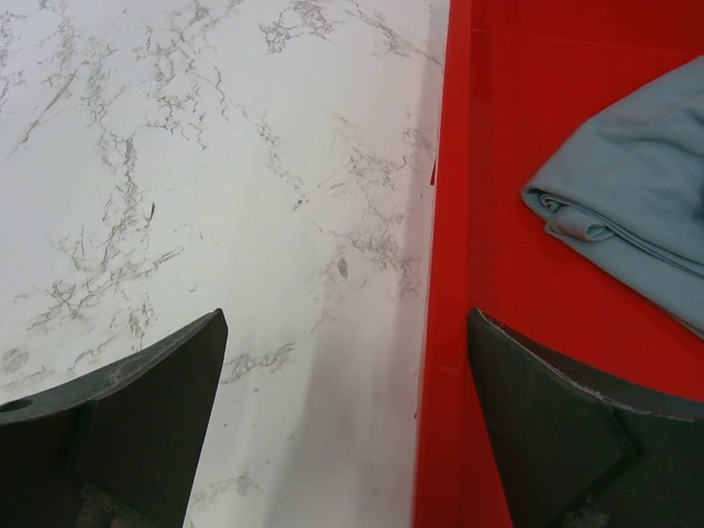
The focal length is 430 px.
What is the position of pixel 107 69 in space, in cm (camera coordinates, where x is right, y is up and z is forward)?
(-19.7, 15.9, 34.6)

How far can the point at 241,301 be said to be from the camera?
0.236m

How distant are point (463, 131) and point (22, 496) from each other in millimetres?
194

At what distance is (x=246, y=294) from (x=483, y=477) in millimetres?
148

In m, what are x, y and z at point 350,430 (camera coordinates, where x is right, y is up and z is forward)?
(0.000, -0.077, 0.200)

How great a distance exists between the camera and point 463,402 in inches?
5.22

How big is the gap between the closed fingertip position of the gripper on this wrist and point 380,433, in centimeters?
7.9

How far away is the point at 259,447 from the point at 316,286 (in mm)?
88

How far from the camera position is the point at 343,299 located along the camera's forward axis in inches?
9.35

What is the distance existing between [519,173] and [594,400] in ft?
0.787

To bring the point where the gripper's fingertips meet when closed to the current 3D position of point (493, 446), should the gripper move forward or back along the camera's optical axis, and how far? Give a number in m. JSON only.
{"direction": "back", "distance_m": 0.025}

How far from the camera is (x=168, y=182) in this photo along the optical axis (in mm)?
282

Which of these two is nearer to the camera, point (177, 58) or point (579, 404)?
point (579, 404)

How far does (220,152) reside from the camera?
0.297m

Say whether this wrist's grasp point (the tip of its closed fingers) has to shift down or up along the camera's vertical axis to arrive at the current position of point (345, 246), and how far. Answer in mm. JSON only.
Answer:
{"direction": "up", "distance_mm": 32}

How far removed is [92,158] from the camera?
291 mm

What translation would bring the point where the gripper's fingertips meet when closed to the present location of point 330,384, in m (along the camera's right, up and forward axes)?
(-0.008, -0.038, 0.063)

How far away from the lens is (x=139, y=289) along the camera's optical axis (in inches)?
9.36

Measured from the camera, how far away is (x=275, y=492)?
185mm

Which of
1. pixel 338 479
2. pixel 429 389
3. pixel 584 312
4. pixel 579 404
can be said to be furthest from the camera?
pixel 584 312

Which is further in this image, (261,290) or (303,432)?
(261,290)

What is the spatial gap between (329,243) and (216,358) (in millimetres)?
129

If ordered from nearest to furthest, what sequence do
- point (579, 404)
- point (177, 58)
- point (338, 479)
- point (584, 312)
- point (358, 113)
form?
point (579, 404)
point (338, 479)
point (584, 312)
point (358, 113)
point (177, 58)

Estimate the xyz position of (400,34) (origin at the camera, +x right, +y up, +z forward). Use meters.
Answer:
(0.046, 0.207, 0.383)

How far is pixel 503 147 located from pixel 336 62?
0.159 meters

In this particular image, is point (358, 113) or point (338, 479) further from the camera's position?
point (358, 113)

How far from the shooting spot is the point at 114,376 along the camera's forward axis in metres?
0.090
